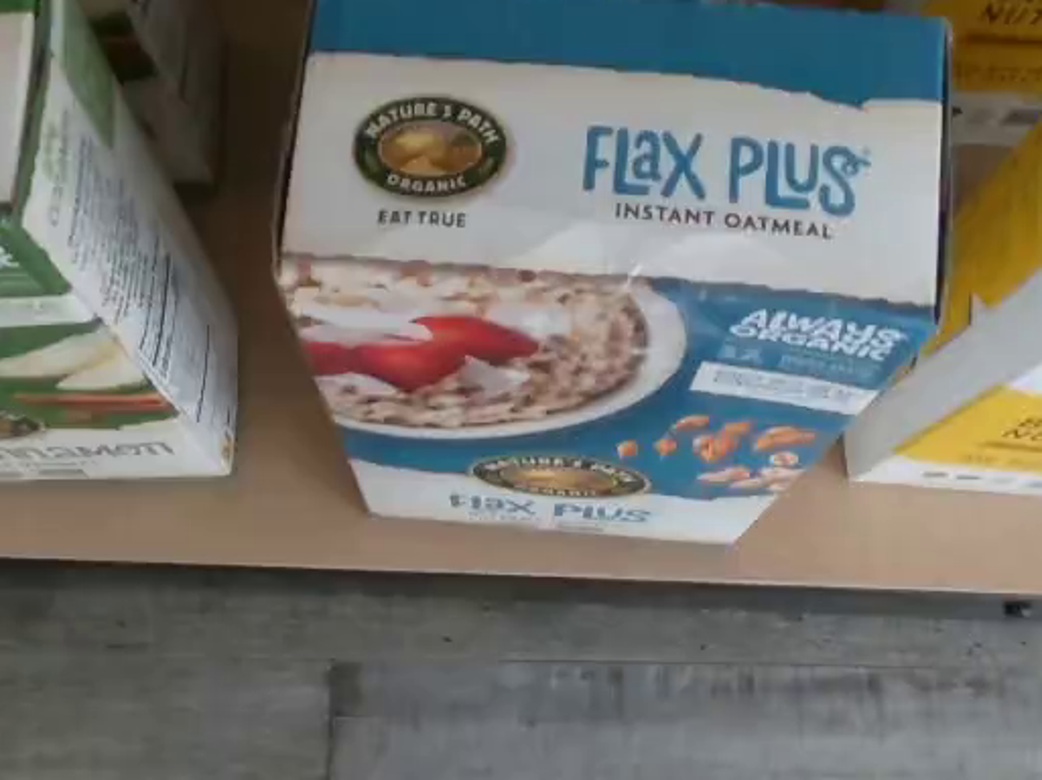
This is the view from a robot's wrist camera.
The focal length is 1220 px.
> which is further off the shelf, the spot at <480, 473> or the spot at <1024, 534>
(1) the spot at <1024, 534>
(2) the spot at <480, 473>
2
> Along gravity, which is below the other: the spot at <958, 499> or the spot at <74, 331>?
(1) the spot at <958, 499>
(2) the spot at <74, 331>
1
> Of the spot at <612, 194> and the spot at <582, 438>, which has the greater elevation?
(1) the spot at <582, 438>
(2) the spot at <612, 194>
2
